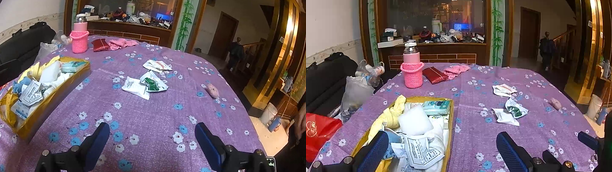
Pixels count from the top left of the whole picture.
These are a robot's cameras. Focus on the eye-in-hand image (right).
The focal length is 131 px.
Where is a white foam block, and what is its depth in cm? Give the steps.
Pixel: (415, 121)
Opposite edges: (401, 129), (427, 115)
Size in the image = sqrt((427 - 401)^2 + (129 - 115)^2) = 30 px
Real size: about 6.8 cm
Depth = focal length * real size / size in the image = 131 * 6.8 / 30 = 29.7 cm
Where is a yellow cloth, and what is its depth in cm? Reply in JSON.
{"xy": [393, 115], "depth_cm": 30.7}
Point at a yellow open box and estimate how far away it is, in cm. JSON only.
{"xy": [450, 134], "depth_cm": 25.2}
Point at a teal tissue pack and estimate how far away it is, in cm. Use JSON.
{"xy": [437, 107], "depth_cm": 33.8}
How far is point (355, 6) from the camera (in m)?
1.212
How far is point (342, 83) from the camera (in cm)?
99.8
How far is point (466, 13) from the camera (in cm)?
122.2
